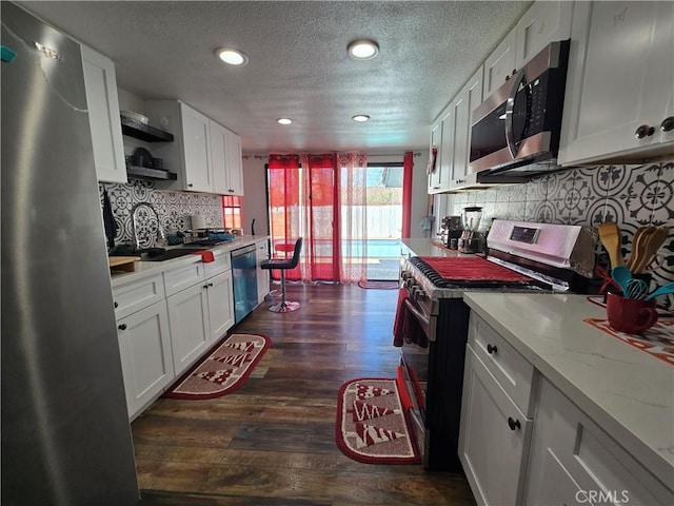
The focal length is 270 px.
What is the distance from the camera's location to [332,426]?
1.65 m

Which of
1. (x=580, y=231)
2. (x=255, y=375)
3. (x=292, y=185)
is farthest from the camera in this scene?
(x=292, y=185)

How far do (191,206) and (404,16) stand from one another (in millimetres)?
2724

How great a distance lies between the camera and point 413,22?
1.38m

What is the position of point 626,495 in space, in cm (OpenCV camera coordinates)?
(51, 43, 48)

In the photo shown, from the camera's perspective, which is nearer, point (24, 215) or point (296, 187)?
point (24, 215)

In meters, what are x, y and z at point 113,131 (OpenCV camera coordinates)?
(-1.48, -0.80, 1.80)

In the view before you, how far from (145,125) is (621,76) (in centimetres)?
271

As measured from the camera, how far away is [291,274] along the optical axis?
192 inches

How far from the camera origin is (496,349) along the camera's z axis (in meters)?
0.95

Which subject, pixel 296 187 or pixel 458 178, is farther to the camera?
pixel 296 187

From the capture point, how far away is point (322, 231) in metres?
4.64

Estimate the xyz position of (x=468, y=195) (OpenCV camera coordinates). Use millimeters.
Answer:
(1380, -604, 2865)

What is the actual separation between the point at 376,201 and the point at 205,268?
3224mm

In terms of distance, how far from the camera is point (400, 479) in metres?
1.32

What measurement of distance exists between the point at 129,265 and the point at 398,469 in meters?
1.87

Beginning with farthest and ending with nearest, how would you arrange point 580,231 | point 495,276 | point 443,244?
1. point 443,244
2. point 495,276
3. point 580,231

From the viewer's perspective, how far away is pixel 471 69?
1.83m

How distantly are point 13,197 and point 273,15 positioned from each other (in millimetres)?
1301

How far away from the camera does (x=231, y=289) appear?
2.82 m

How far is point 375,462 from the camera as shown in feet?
4.63

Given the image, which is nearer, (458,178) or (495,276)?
(495,276)

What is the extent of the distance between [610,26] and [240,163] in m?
3.59
